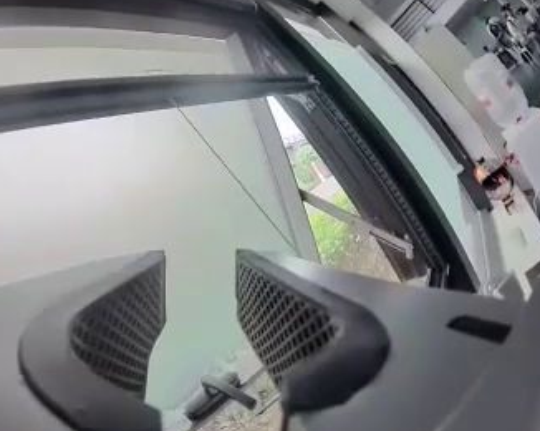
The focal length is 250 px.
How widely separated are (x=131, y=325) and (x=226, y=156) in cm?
48.9

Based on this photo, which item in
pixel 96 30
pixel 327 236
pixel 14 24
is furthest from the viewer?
pixel 327 236

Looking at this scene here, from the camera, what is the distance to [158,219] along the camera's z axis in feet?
1.365

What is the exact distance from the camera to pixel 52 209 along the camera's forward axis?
0.909ft

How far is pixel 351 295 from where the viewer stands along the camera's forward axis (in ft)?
0.276

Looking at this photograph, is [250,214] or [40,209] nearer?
[40,209]

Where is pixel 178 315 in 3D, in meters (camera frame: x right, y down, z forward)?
(-0.153, 0.186, 0.437)

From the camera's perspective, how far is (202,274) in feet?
1.590

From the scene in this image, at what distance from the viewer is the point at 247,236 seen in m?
0.585

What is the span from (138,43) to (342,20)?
225.1 centimetres

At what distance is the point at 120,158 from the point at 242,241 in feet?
1.044

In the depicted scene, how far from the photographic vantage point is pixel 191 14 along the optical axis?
397 mm

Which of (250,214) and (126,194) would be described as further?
(250,214)

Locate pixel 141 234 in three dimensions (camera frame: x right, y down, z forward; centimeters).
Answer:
(-20.9, 4.1, 39.0)

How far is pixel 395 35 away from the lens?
2.362m

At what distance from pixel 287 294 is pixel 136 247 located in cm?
36.3

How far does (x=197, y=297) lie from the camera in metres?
0.471
